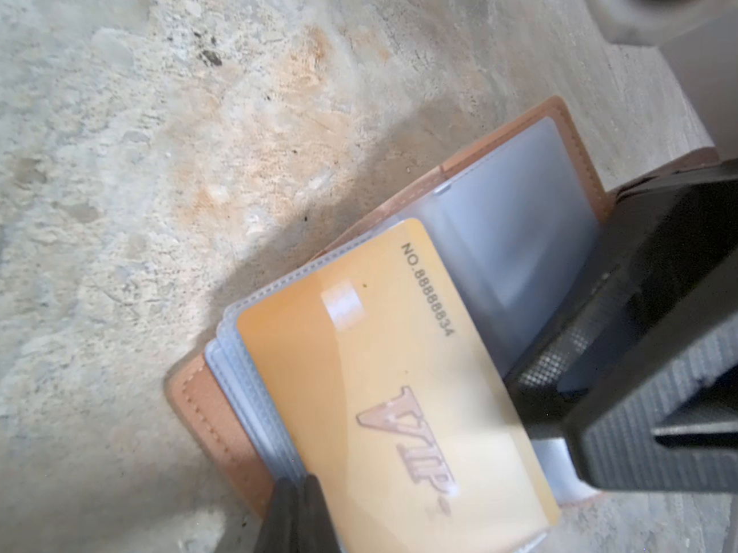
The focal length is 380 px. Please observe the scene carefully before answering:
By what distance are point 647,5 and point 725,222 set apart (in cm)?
5.7

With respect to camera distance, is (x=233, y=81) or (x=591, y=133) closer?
(x=233, y=81)

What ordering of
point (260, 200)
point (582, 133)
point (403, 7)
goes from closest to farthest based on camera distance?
point (260, 200) < point (403, 7) < point (582, 133)

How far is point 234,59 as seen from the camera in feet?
0.375

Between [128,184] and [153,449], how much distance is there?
6.0 centimetres

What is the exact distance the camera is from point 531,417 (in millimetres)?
109

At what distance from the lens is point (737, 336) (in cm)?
8.8

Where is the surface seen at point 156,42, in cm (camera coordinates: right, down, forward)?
(-6.0, -6.2, 9.9)

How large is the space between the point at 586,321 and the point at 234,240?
0.320 feet

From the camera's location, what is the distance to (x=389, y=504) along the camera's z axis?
9.1 cm

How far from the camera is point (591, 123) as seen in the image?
29.1cm

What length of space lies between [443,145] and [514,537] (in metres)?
0.136

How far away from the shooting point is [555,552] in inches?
6.73

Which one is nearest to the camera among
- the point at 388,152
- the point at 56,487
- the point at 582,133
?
the point at 56,487

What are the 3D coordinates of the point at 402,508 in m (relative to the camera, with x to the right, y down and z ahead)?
(0.007, 0.050, 0.091)

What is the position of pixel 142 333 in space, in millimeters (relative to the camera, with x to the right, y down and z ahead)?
(-54, 13, 83)

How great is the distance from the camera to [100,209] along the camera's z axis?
8.1 cm

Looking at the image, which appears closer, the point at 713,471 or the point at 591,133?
the point at 713,471

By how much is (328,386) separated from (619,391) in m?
0.060

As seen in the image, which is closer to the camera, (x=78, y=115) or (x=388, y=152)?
(x=78, y=115)

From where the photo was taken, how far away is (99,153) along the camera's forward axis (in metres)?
0.084

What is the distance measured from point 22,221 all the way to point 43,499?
5.4 centimetres

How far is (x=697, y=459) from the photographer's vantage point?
9.3 centimetres
